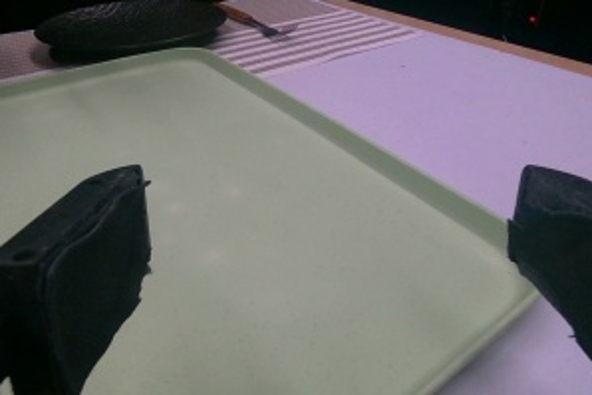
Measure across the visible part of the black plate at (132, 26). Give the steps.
True span ≈ 20.6 cm
Edges: (38, 26), (217, 26)
Apparent span = 217 − 38 = 179 px
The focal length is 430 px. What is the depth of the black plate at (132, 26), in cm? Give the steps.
Distance from the camera = focal length × true span / apparent span = 430 × 20.6 / 179 = 49.5 cm
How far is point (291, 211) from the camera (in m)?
0.231
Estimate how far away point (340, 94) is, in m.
0.371
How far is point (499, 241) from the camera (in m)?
0.204
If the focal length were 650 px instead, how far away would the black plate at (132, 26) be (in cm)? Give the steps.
Distance from the camera = focal length × true span / apparent span = 650 × 20.6 / 179 = 74.8 cm
